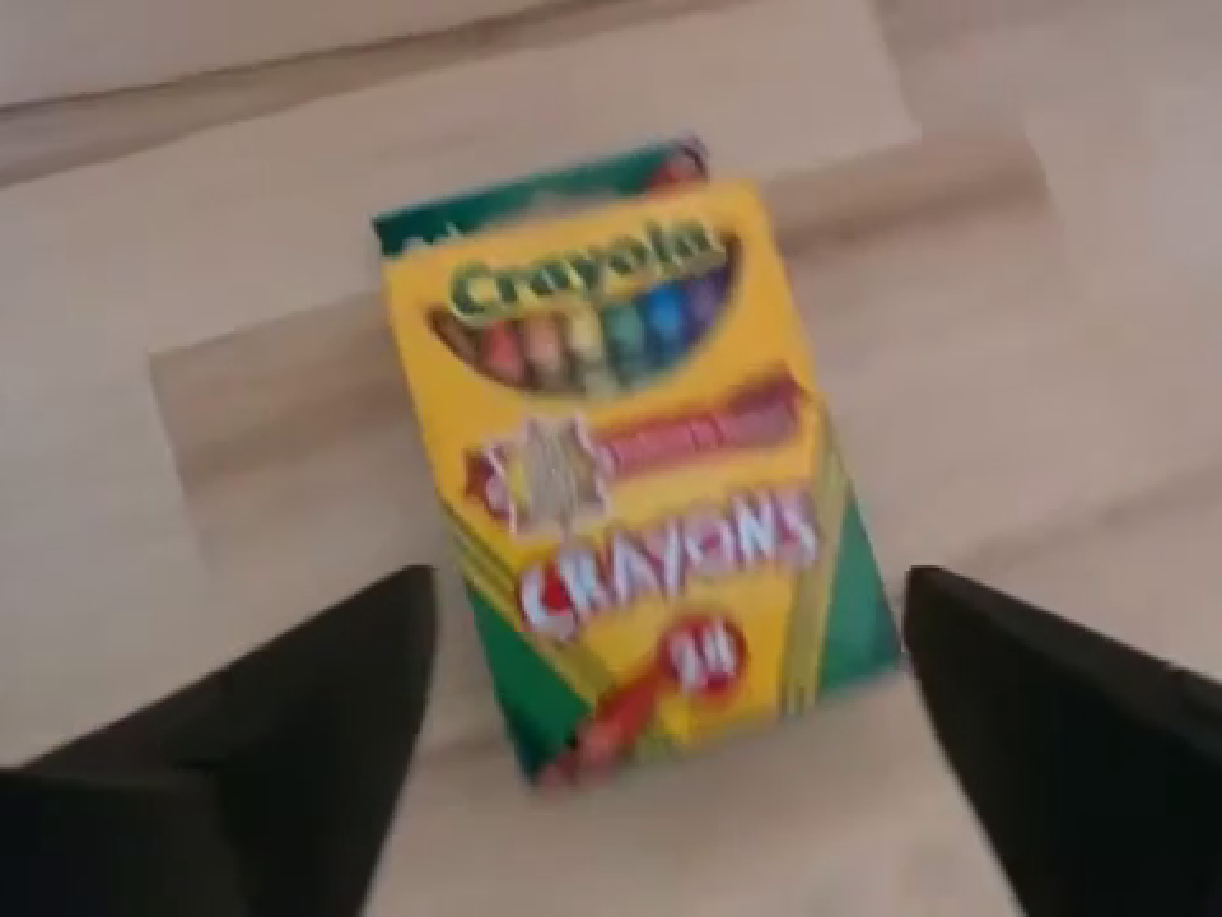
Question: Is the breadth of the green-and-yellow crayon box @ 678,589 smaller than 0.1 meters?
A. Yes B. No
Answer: A

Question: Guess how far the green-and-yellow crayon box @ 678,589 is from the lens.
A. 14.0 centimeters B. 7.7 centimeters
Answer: A

